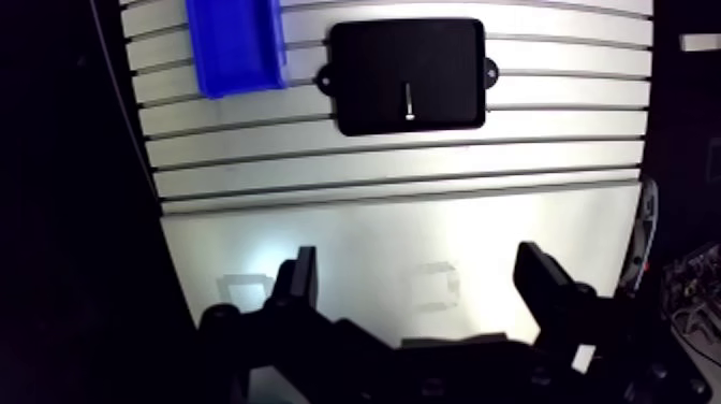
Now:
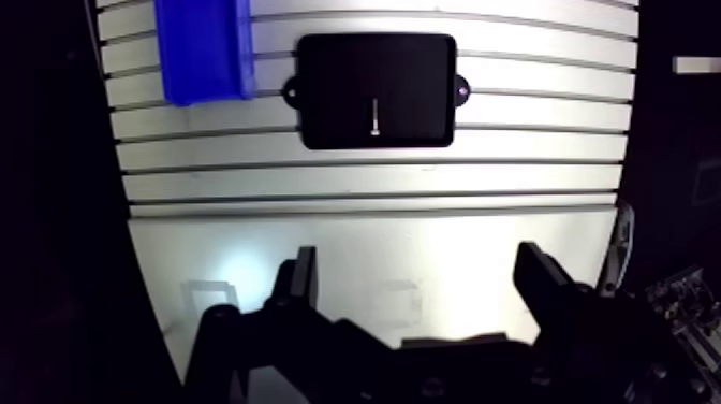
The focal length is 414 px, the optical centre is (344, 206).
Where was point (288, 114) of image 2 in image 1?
[321, 102]
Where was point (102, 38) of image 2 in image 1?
[127, 34]
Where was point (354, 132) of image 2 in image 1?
[388, 117]
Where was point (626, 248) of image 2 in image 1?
[651, 222]
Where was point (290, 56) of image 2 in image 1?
[322, 45]
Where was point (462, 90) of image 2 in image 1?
[491, 73]
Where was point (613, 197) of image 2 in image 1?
[636, 171]
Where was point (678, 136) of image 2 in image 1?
[689, 114]
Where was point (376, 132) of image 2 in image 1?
[410, 116]
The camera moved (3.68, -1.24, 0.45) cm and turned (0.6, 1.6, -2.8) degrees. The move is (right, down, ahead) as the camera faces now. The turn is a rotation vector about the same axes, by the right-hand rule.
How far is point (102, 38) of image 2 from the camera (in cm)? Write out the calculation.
In image 1: (127, 34)
Lens distortion: too large to triangulate
Depth ≈ 47.8 cm
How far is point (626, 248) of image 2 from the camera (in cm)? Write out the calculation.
In image 1: (651, 222)
Lens distortion: too large to triangulate
Depth ≈ 59.3 cm
